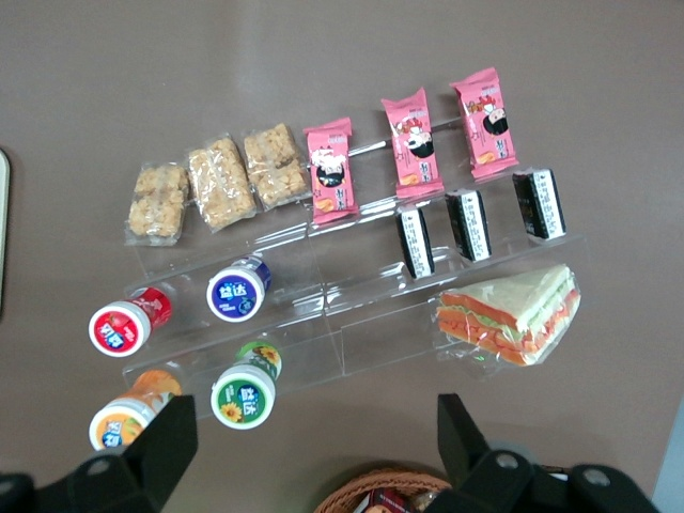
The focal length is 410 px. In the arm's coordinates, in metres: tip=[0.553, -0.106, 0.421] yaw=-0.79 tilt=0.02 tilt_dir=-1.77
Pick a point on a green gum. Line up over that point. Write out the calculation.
Green gum: pixel (246, 393)
Spot straight below the gripper: (338, 252)
Gap right in the picture ≈ -0.080 m
Gap up in the picture ≈ -0.095 m
Picture right, in the arm's axes = (cos(yaw), sin(yaw)) = (cos(-0.79), sin(-0.79)) = (0.704, -0.710)
Picture up, in the arm's axes = (-sin(yaw), cos(yaw)) = (0.710, 0.704)
Move = gap right · picture right + gap up · picture up = -0.080 · (0.704, -0.710) + (-0.095) · (0.710, 0.704) = (-0.124, -0.010) m
Goal = tip + move = (0.553, -0.106) + (-0.124, -0.010) = (0.429, -0.116) m
Length of the move = √((-0.124)² + (-0.010)²) = 0.124 m
Lined up before the move (within 0.02 m)? 0.124 ≥ 0.02, so no
